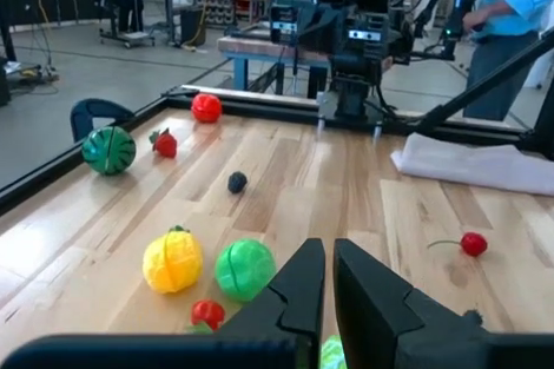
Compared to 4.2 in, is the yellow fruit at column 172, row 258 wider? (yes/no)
no
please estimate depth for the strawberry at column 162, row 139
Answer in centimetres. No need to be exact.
Roughly 53 cm.
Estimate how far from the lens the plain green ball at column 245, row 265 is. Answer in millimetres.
About 307 mm.
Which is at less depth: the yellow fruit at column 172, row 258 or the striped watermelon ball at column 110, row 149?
The yellow fruit sits closer.
